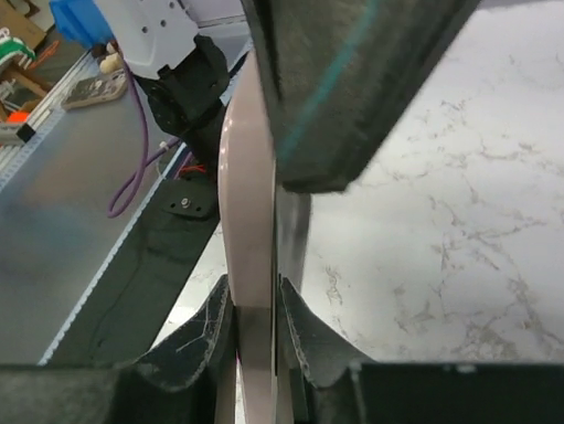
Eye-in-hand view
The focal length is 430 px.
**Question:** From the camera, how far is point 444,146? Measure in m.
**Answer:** It's roughly 0.421 meters from the lens.

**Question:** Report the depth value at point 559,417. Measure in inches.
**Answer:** I'd say 1.3 inches.

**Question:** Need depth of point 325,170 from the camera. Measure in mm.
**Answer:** Depth: 72 millimeters.

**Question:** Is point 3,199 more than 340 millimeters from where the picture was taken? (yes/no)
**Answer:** Yes

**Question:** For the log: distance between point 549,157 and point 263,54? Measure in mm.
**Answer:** Looks like 375 millimeters.

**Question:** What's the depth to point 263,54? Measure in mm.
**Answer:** Maybe 76 millimeters.

